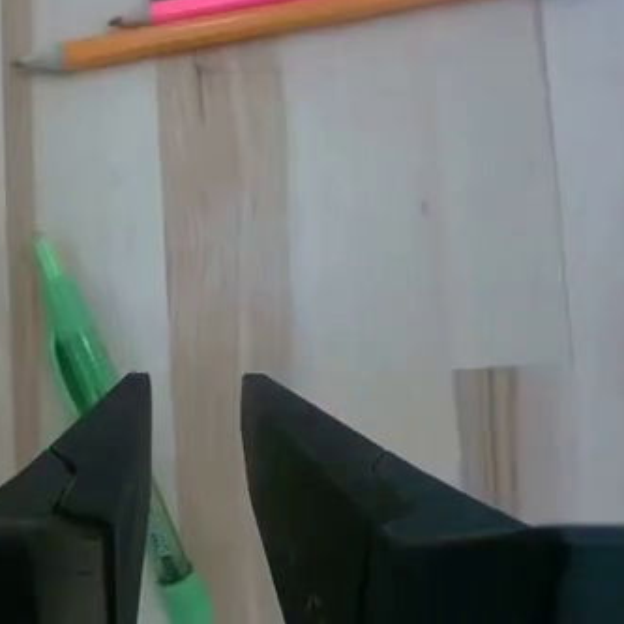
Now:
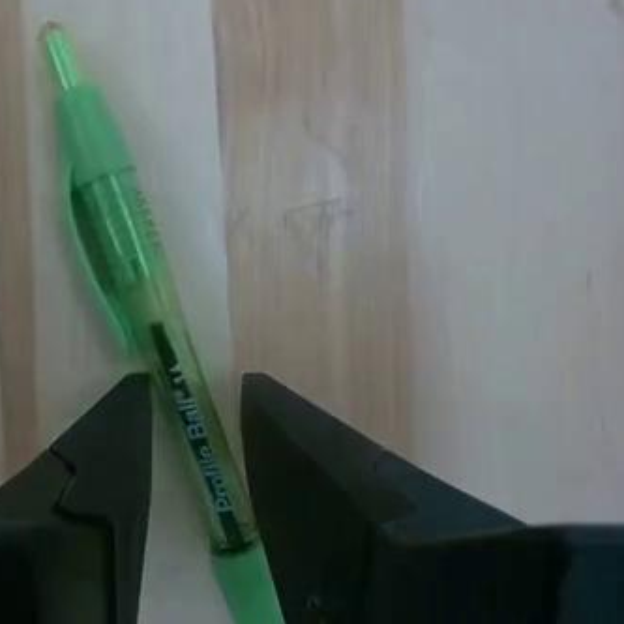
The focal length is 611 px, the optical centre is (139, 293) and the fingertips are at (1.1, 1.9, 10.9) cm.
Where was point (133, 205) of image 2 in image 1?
[98, 352]
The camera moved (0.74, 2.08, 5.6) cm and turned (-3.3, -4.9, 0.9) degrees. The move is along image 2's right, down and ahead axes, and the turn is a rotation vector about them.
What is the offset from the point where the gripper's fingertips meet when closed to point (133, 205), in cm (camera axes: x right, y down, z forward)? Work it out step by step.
Match in image 1: (98, 352)
Lens distortion: small
With the camera's turn undone = (98, 352) rotated by (3.3, 4.9, -0.9) degrees = (151, 317)
Shift in y = 317 - 205 = 112 px
Pixels from centre = 317 - 293 = 24 px
Depth = (focal length * move down - pixels from centre * move ahead) / shift = (611 * 2.08 - 24 * 5.6) / 112 = (1270.88 - 134.4) / 112 = 1136.48 / 112 = 10.1 cm
Right of the camera = (x - centre x) * depth / focal length = (133 - 139) * 10.1 / 611 = -0.1 cm
Down from the camera = (y - centre y) * depth / focal length = (205 - 293) * 10.1 / 611 = -1.5 cm
Offset = (right, down, depth) - fingertips = (-0.1, -1.5, 10.1) - (1.1, 1.9, 10.9) = (-1.2, -3.4, -0.8) cm
Would the fingertips close on that exact spot? no
